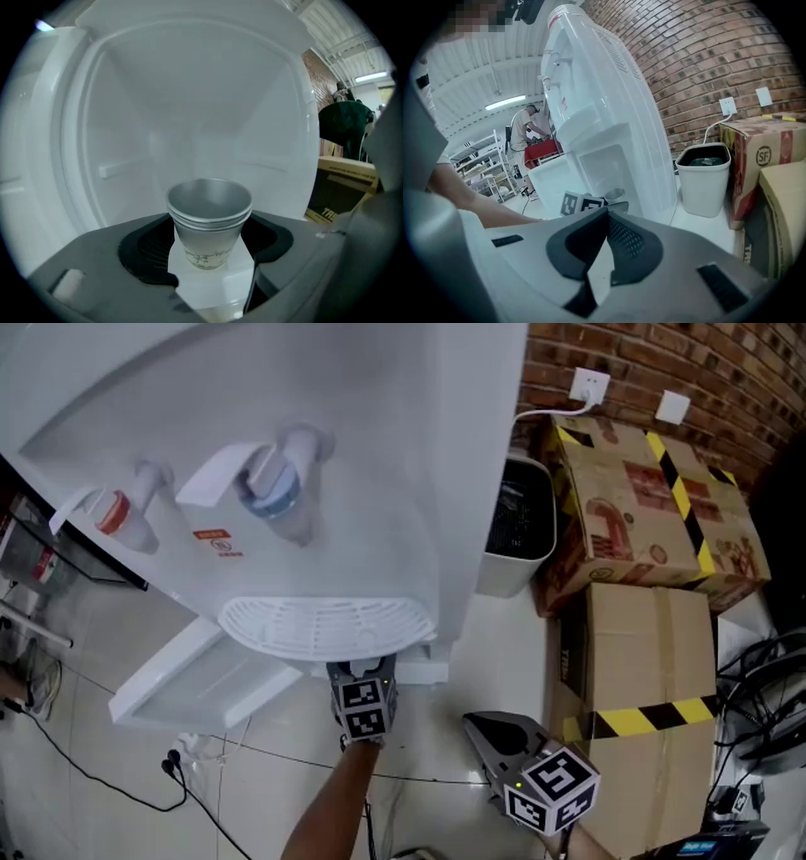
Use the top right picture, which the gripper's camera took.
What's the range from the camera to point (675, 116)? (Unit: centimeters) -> Roughly 47 centimeters.
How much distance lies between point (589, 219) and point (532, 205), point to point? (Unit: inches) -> Roughly 57 inches.
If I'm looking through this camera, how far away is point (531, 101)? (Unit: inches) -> Roughly 100 inches.
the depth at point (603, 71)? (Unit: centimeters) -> Roughly 14 centimeters.
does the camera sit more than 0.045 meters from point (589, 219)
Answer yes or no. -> Yes.
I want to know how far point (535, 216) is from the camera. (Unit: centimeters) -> Roughly 74 centimeters.
